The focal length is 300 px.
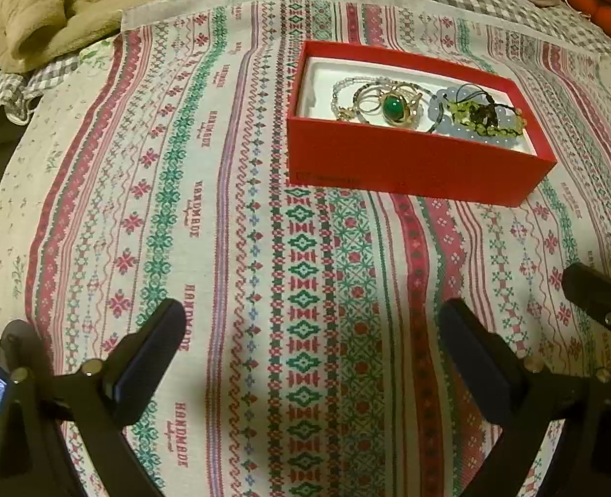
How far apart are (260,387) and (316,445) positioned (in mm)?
43

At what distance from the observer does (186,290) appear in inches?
6.79

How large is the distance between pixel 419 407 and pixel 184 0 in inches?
18.23

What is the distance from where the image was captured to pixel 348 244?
0.182 metres

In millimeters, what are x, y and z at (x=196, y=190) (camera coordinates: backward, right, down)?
(-195, -75, -38)

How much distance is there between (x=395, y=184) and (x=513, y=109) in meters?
0.120

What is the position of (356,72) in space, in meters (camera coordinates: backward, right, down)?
(-0.194, 0.038, -0.129)

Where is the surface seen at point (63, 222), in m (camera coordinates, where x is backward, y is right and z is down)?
(-0.204, -0.214, -0.017)

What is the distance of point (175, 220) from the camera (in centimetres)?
18.9

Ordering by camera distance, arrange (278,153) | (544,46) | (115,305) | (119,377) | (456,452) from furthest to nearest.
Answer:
(544,46) → (278,153) → (115,305) → (456,452) → (119,377)

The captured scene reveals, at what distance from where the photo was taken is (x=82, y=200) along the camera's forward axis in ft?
0.695

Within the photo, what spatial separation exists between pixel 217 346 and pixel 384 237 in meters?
0.119

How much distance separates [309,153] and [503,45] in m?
0.369

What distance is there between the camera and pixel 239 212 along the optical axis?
188 mm

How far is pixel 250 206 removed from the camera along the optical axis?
18.9 cm

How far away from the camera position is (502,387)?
0.199ft

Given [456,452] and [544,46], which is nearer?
[456,452]

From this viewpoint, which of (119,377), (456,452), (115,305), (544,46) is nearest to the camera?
(119,377)

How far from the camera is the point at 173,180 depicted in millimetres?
200

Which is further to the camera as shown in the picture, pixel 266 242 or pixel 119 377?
pixel 266 242

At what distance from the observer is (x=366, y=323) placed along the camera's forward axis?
6.43 inches

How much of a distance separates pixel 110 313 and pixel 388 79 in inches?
9.97
